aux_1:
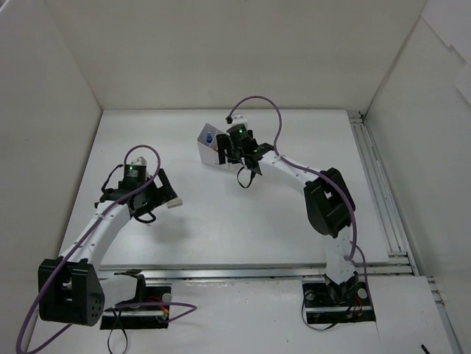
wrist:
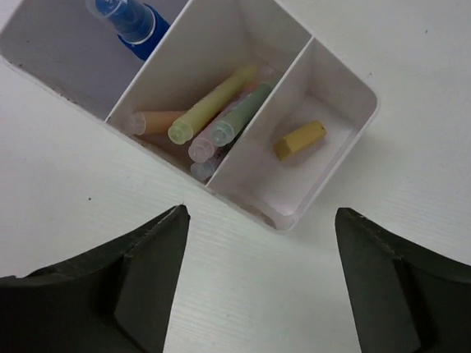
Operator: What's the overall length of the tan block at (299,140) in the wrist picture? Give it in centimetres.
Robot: 3.9 centimetres.
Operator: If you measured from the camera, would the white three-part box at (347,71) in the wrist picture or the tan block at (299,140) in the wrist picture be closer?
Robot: The white three-part box.
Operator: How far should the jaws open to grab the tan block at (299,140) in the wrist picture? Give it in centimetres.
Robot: 1.4 centimetres.
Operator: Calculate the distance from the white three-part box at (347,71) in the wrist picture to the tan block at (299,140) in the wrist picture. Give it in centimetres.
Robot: 6.5 centimetres.
